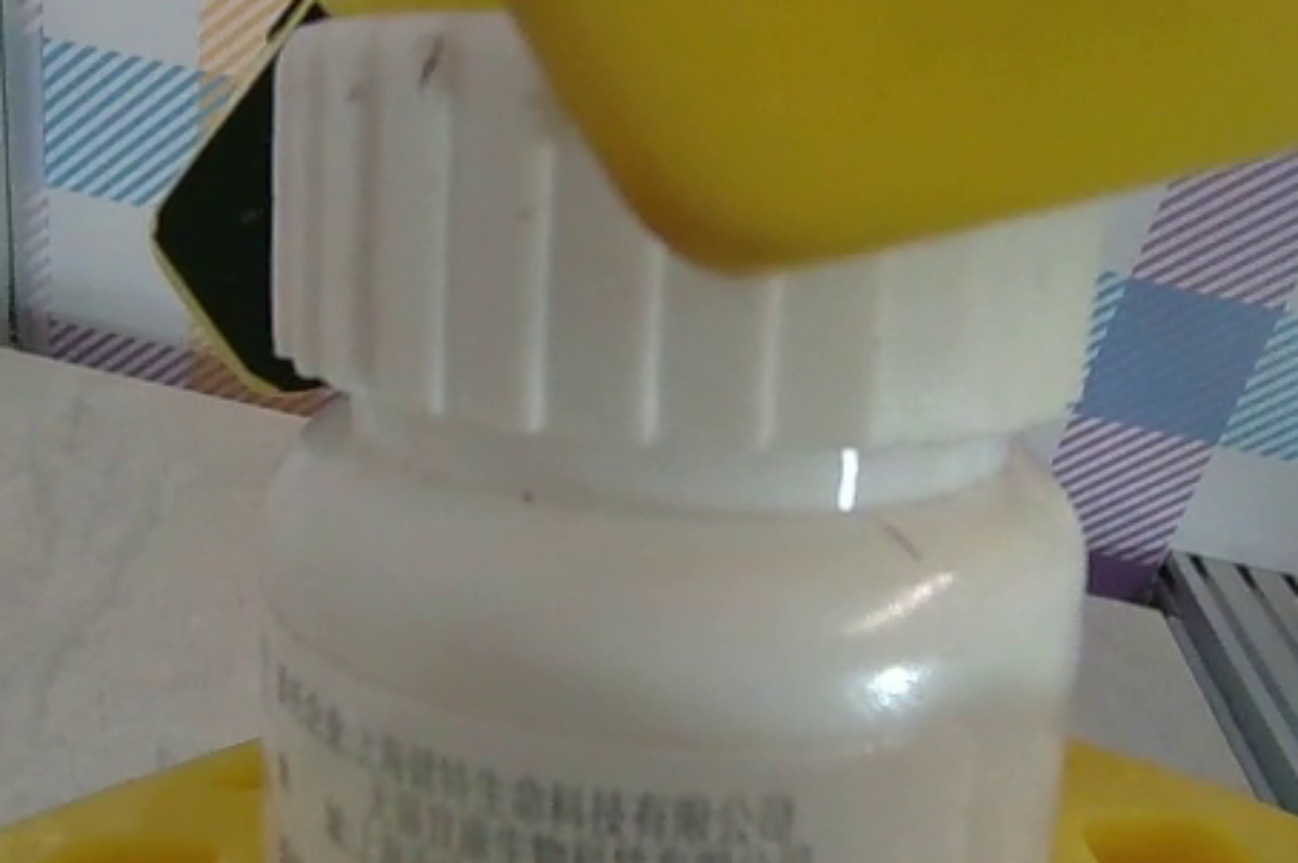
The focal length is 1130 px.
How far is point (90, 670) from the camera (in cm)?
43.8
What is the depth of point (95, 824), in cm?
6.9
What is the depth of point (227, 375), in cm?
69.7
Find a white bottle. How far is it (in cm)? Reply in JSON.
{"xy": [667, 690], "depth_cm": 4.8}
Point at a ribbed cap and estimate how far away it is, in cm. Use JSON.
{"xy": [584, 258], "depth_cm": 4.7}
